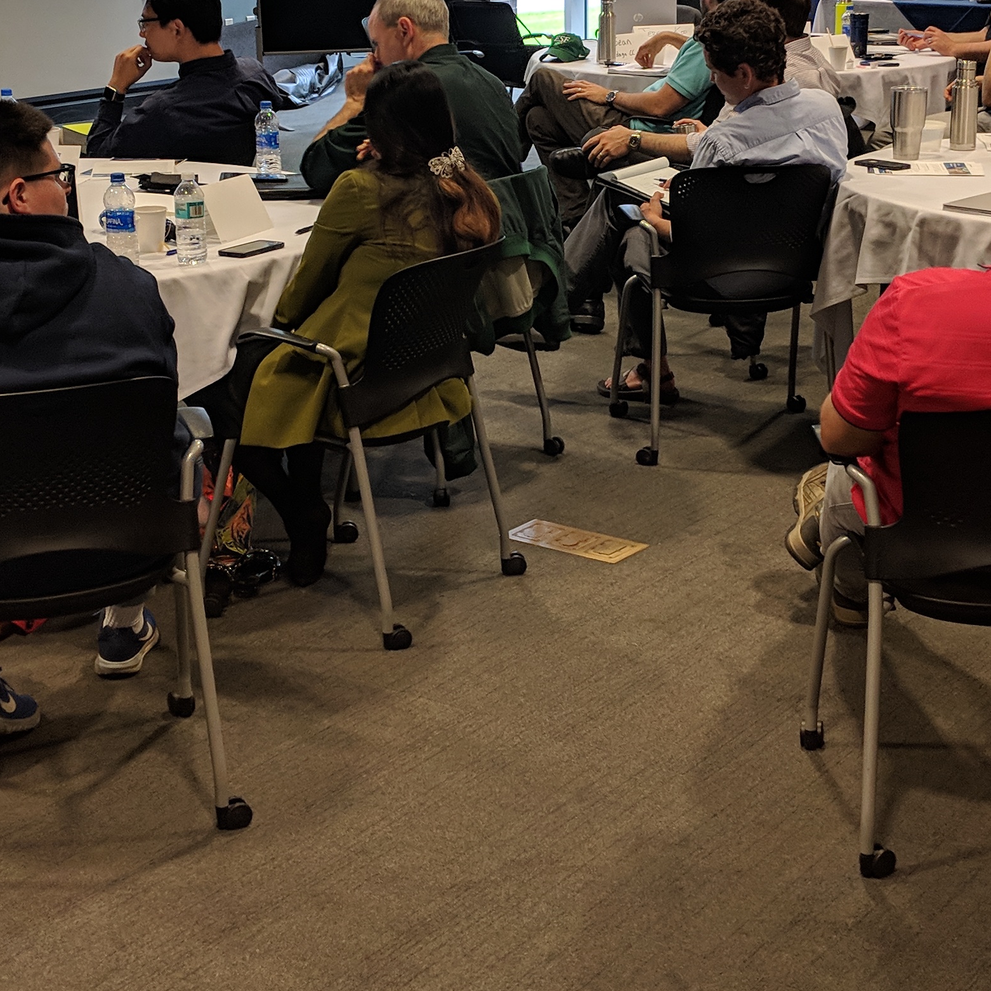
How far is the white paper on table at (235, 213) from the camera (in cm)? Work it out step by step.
Opposite edges: (225, 177), (247, 242)
Real size ≈ 15.7 cm
Apparent size = √((247 - 225)² + (242 - 177)²) = 69 px
Focal length ≈ 1800 px
Distance from the camera = focal length × real size / apparent size = 1800 × 15.7 / 69 = 409.6 cm
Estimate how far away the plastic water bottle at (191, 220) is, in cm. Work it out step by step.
Opposite edges: (189, 178), (190, 264)
Real size ≈ 19.7 cm
Apparent size = √((190 - 189)² + (264 - 178)²) = 86 px
Distance from the camera = focal length × real size / apparent size = 1800 × 19.7 / 86 = 412.3 cm
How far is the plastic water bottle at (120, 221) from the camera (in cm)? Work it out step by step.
Opposite edges: (116, 172), (119, 254)
Real size ≈ 18.5 cm
Apparent size = √((119 - 116)² + (254 - 172)²) = 82 px
Distance from the camera = focal length × real size / apparent size = 1800 × 18.5 / 82 = 406.1 cm
